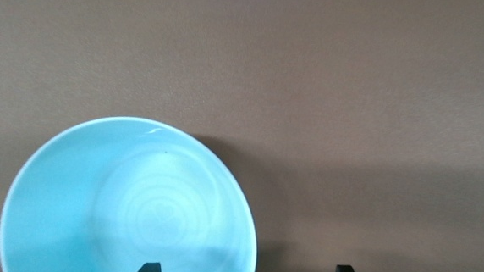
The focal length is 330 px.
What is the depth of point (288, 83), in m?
0.186
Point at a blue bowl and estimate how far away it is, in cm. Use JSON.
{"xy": [119, 194], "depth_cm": 18.5}
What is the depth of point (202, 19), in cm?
18.6
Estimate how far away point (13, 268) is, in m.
0.151
